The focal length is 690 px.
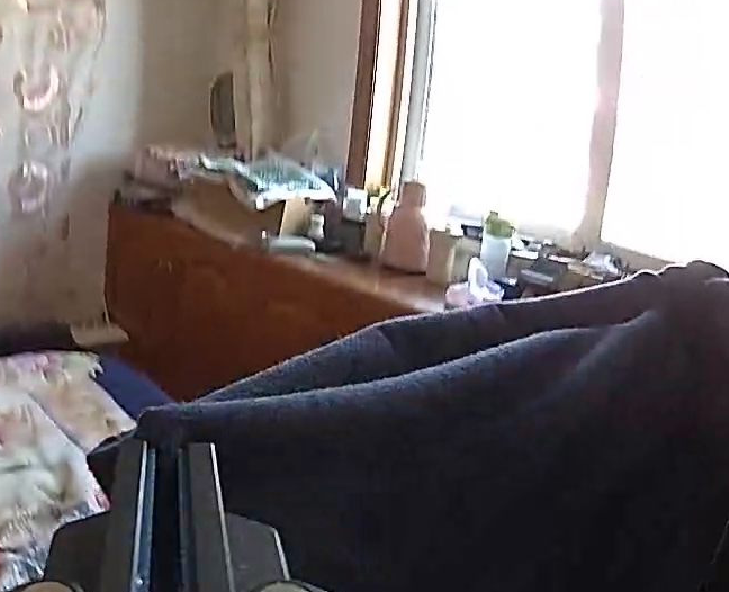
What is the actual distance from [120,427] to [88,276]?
1145 mm

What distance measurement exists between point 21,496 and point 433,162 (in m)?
1.53

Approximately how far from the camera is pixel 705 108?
159.9cm

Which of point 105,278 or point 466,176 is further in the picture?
point 105,278

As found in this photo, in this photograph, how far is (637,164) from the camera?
5.656 feet

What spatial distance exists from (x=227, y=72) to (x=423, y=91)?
28.85 inches

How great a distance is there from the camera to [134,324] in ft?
7.43

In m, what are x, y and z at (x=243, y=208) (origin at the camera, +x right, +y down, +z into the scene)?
(-0.333, -0.243, 1.900)

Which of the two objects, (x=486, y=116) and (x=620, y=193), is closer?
(x=620, y=193)

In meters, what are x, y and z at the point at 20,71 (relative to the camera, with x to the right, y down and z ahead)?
(-1.029, -0.707, 1.868)

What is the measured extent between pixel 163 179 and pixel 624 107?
142.7cm

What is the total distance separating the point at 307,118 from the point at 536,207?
806mm

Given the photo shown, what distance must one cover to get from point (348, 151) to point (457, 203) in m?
0.41

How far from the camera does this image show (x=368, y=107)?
2.08 metres

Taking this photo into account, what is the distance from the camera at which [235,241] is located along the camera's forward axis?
1919 millimetres

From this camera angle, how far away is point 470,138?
2016mm

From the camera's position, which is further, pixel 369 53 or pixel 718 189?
pixel 369 53

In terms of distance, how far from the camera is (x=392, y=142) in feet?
7.09

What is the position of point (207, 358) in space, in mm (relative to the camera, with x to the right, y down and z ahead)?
(-468, 189, 2043)

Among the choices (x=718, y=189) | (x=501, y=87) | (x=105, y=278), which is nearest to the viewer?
(x=718, y=189)

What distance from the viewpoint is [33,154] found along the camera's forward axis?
197.2 cm

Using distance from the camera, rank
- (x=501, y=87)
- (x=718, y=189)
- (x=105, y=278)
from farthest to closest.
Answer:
1. (x=105, y=278)
2. (x=501, y=87)
3. (x=718, y=189)

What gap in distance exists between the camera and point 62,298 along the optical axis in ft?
7.22
